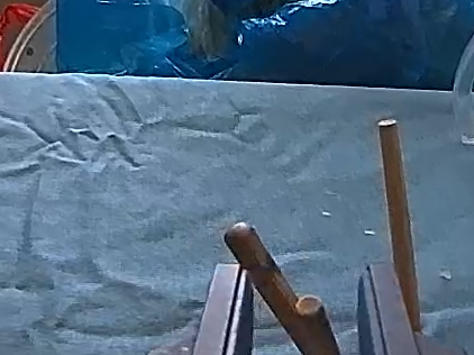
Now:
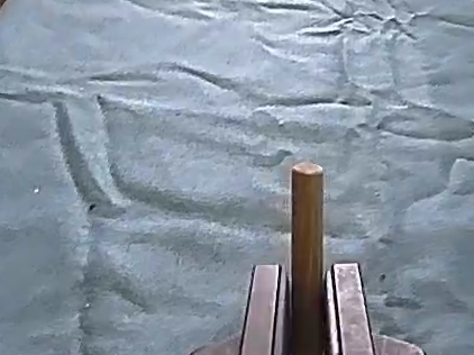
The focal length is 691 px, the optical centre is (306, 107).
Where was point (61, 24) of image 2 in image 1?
out of view
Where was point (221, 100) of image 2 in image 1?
out of view
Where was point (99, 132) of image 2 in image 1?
out of view
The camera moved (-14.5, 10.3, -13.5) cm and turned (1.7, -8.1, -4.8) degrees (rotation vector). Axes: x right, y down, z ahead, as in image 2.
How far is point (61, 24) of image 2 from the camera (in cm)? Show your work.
Match in image 1: out of view, so can't triangulate
Depth: about 52.8 cm
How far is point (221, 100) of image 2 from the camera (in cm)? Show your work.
Match in image 1: out of view, so can't triangulate
Depth: about 48.4 cm
